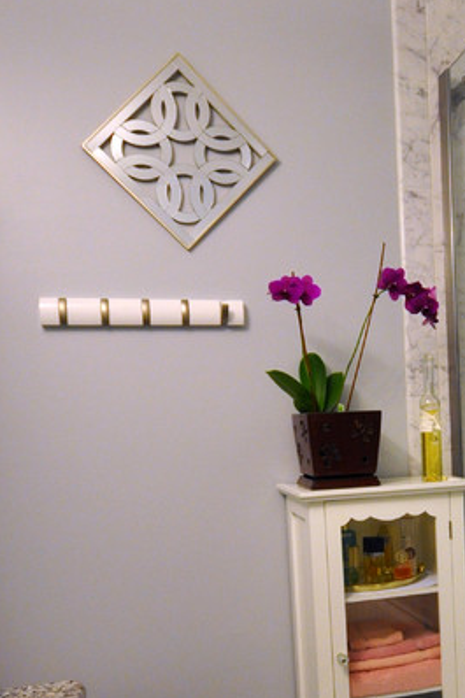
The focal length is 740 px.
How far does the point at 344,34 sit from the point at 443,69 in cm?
31

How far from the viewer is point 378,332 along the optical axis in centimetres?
218

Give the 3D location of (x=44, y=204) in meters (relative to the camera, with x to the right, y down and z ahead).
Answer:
(-0.45, -0.34, 2.09)

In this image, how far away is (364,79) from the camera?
7.41ft

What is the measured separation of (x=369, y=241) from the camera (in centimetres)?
220

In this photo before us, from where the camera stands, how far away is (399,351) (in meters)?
2.19

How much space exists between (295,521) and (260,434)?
28 centimetres

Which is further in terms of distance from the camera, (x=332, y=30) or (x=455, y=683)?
(x=332, y=30)

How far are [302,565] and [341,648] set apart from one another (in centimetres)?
25

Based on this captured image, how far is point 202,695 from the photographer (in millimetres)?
1990

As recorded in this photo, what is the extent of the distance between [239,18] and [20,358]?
109 cm

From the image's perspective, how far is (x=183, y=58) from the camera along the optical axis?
2174 mm

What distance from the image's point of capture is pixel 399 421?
2165mm

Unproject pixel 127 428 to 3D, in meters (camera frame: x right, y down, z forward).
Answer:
(-0.27, 0.23, 2.05)

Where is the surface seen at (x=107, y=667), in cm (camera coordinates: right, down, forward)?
(-33, 85, 196)

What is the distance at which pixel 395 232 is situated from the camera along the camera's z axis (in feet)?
7.27

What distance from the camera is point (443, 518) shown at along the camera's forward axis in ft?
5.95

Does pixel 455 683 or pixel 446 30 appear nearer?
pixel 455 683

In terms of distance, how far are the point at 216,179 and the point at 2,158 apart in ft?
1.73

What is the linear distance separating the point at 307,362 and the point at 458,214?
0.70 meters
